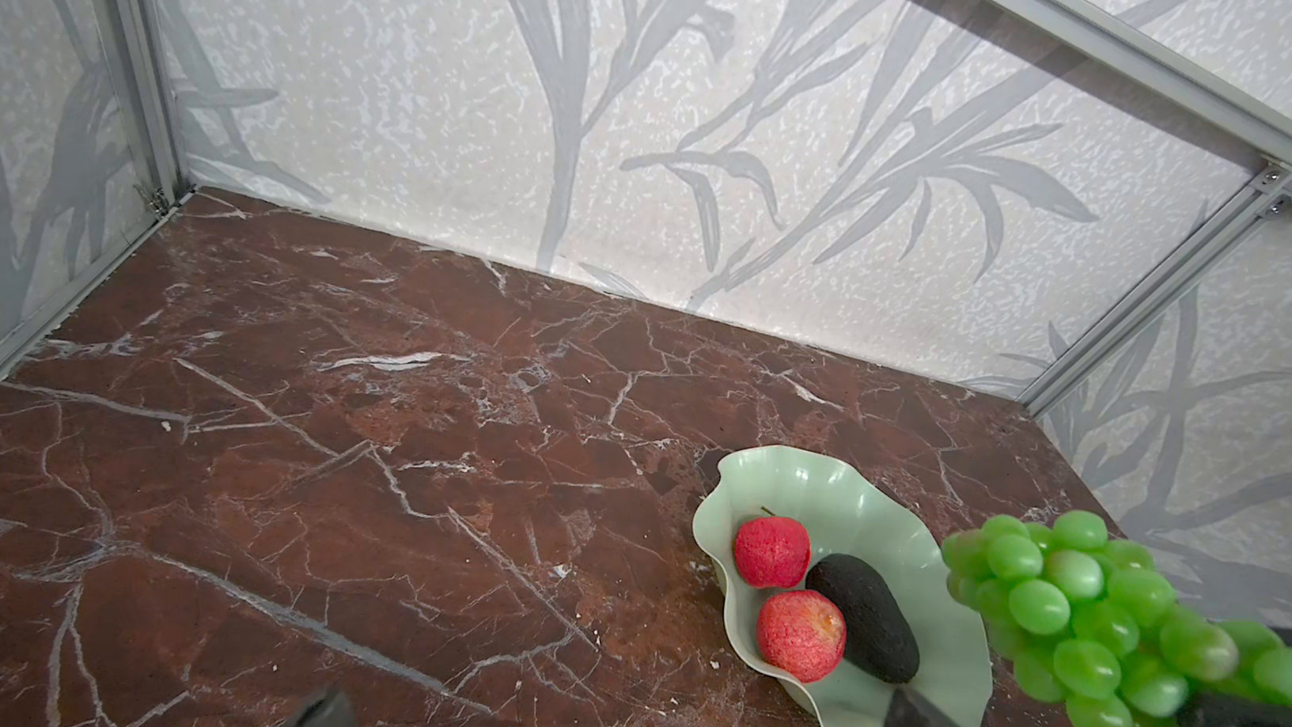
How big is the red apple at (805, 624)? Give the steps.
Physical size ~ 5.5 cm
Edges: (780, 668), (823, 595)
Size in pixels = sqrt((823 - 780)**2 + (668 - 595)**2) = 85 px
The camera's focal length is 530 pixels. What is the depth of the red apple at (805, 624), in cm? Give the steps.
Distance from the camera = focal length * physical size / size in pixels = 530 * 5.5 / 85 = 34.3 cm
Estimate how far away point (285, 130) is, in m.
0.539
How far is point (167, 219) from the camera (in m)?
0.485
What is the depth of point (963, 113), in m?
0.587
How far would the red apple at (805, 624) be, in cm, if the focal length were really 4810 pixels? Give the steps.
Distance from the camera = focal length * physical size / size in pixels = 4810 * 5.5 / 85 = 311.2 cm
